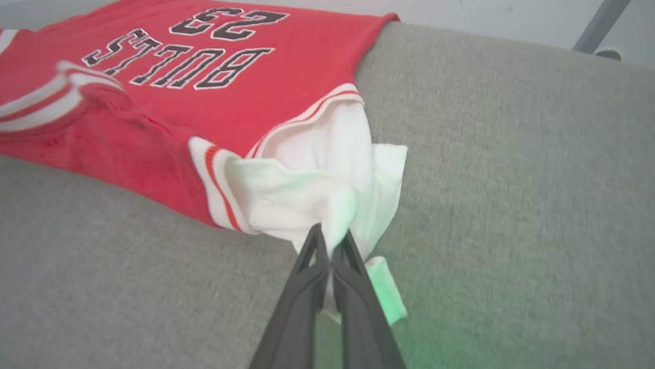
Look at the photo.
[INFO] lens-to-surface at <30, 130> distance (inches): 7.1
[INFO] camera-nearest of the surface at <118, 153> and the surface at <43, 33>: surface at <118, 153>
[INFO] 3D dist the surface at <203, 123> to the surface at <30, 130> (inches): 5.0
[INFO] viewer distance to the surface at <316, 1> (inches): 15.3
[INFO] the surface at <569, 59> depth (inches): 8.8
